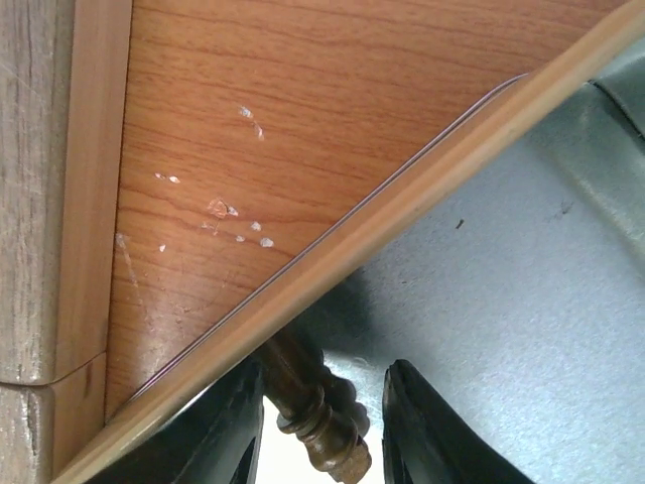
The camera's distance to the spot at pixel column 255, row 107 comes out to 107 mm.
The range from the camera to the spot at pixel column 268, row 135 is 108 mm.
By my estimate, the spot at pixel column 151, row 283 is 116 mm from the camera.
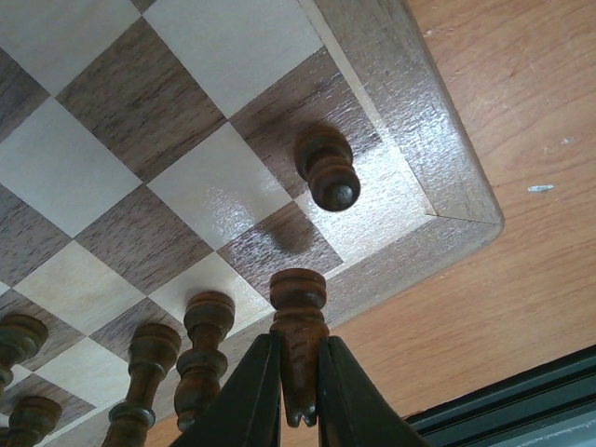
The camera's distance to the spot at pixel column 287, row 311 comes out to 93 mm.
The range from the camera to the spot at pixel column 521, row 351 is 195 mm.
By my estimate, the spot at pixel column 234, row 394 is 61 mm from the camera.
